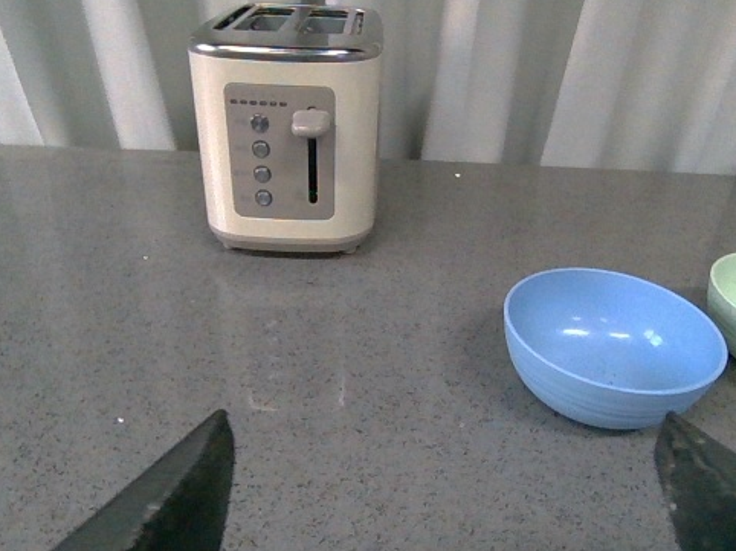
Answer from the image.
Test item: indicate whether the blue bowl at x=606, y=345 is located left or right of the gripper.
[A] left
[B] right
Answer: [B] right
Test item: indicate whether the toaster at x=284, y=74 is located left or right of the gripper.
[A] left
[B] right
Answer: [A] left
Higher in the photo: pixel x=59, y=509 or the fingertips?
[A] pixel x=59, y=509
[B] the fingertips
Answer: [B] the fingertips
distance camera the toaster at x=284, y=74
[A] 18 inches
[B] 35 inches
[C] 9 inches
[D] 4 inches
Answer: [A] 18 inches
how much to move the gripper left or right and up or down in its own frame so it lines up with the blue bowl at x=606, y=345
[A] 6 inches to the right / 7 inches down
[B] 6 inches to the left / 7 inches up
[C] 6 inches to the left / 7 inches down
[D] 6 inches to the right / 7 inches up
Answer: [A] 6 inches to the right / 7 inches down
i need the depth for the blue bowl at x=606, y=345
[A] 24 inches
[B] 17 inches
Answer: [B] 17 inches
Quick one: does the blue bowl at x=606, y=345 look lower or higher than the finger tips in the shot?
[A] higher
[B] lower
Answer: [A] higher
